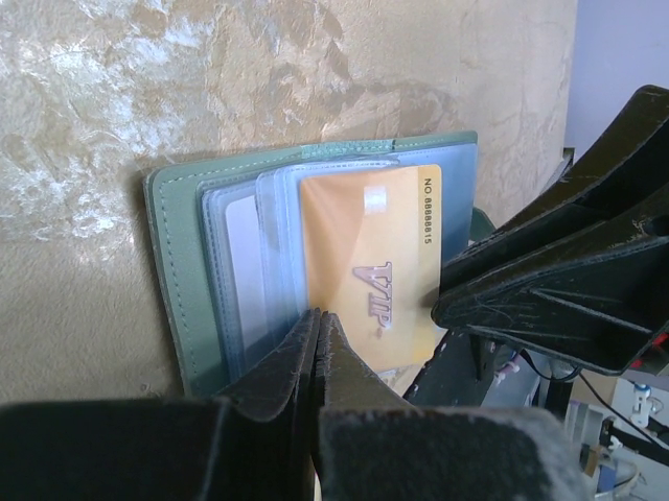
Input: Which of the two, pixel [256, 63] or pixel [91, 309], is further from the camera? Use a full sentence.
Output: Between pixel [91, 309] and pixel [256, 63], the one that lies farther from the camera is pixel [256, 63].
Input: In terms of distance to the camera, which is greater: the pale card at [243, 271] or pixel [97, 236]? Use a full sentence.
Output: Seen from the camera, of the pale card at [243, 271] and pixel [97, 236] the further one is the pale card at [243, 271].
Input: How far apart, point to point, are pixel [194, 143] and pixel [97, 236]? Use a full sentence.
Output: A string stretched from pixel [194, 143] to pixel [97, 236] would measure 3.5 cm.
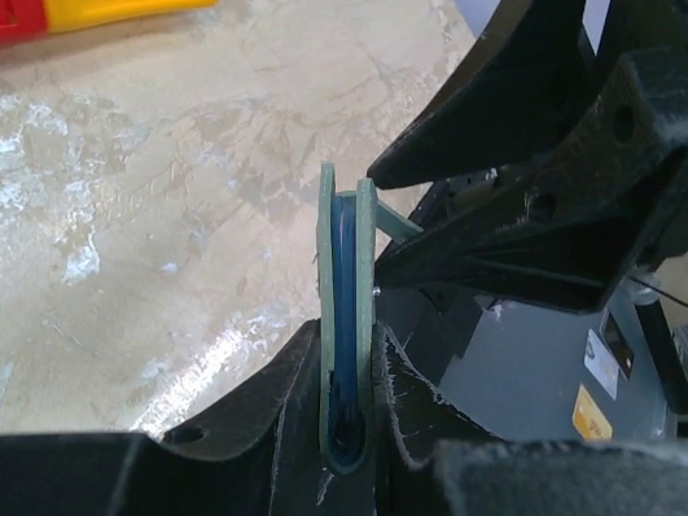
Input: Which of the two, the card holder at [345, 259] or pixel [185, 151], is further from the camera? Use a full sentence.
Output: Between pixel [185, 151] and the card holder at [345, 259], the one that lies farther from the camera is pixel [185, 151].
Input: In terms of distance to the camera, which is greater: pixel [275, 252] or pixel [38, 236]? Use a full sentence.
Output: Seen from the camera, of pixel [275, 252] and pixel [38, 236] the further one is pixel [275, 252].
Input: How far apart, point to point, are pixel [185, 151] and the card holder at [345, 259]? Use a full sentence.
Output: A string stretched from pixel [185, 151] to the card holder at [345, 259] would measure 23.8 cm.
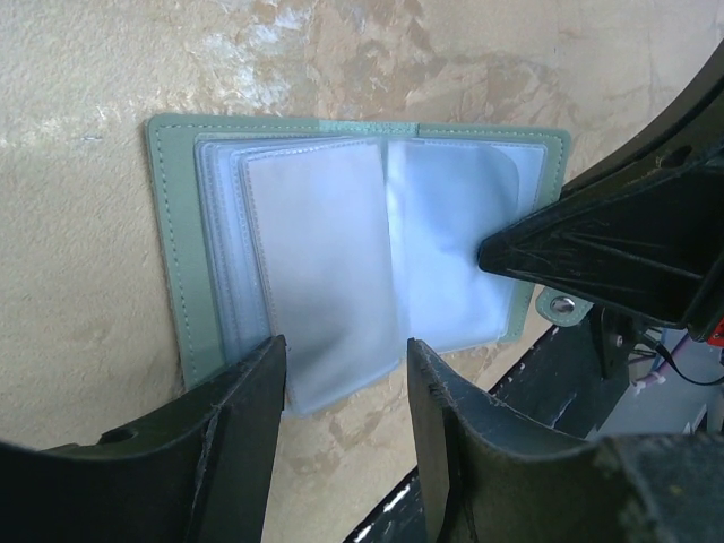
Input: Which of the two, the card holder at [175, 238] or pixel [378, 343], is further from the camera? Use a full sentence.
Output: Between pixel [378, 343] and the card holder at [175, 238], the one that lies farther from the camera is pixel [378, 343].
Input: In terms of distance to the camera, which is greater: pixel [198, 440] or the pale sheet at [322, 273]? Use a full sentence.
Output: Seen from the camera, of pixel [198, 440] and the pale sheet at [322, 273] the further one is the pale sheet at [322, 273].
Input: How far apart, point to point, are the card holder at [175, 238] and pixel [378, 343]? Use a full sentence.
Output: A string stretched from the card holder at [175, 238] to pixel [378, 343] would measure 8.9 cm.
